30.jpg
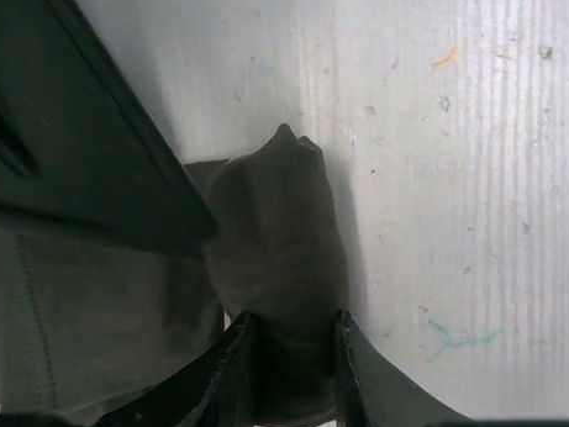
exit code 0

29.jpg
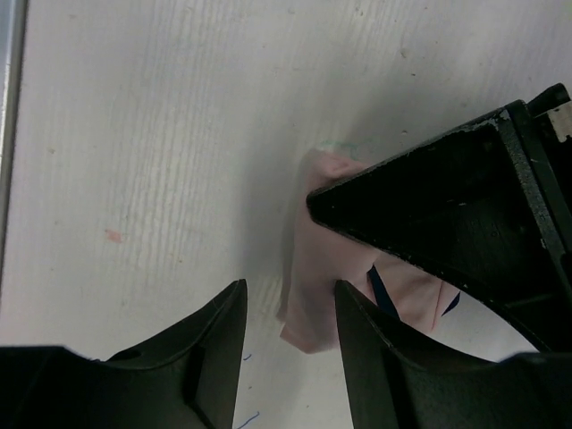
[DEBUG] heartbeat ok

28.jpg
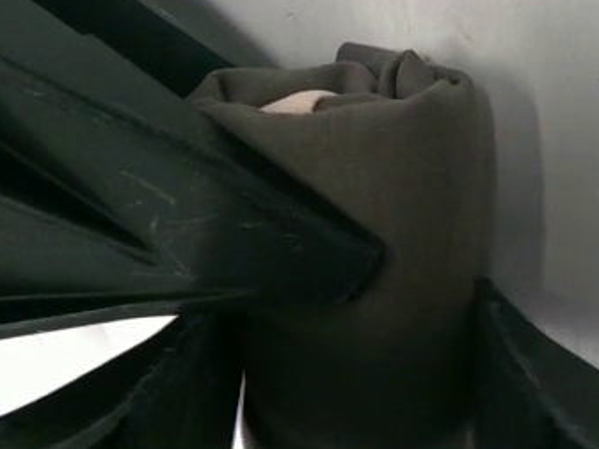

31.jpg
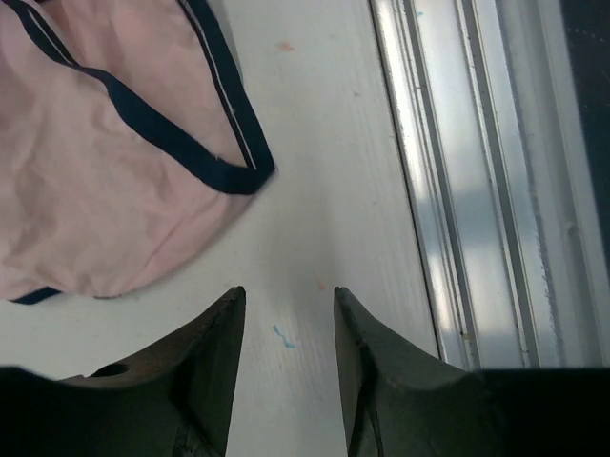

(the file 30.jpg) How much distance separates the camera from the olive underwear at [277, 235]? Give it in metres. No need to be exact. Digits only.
0.13
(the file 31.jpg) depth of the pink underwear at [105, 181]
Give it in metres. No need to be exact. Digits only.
0.21
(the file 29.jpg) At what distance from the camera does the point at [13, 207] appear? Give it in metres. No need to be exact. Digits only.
0.16
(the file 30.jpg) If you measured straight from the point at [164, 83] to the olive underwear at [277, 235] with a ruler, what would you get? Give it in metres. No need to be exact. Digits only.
0.08
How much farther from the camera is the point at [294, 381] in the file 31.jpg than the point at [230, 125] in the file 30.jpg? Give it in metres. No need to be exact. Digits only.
0.03
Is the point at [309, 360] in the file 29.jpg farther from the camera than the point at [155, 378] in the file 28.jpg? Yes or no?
yes
